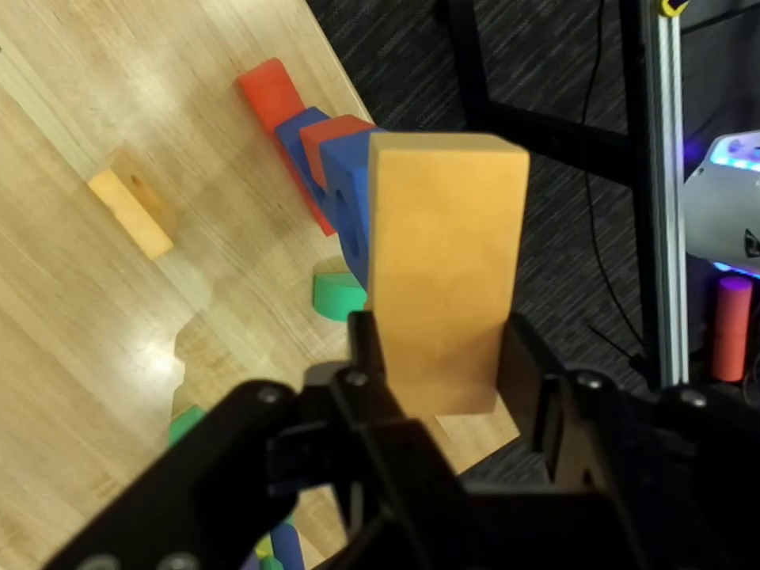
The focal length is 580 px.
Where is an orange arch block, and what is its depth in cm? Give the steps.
Position in the image: (447, 254)
Opposite edges: (369, 277), (514, 280)
Span in pixels = √((514 - 369)² + (280 - 277)²) = 145 px
True span ≈ 4.0 cm
Depth = focal length × true span / span in pixels = 580 × 4.0 / 145 = 16.0 cm
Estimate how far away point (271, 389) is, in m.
0.117
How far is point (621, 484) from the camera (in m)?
0.086
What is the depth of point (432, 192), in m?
0.152
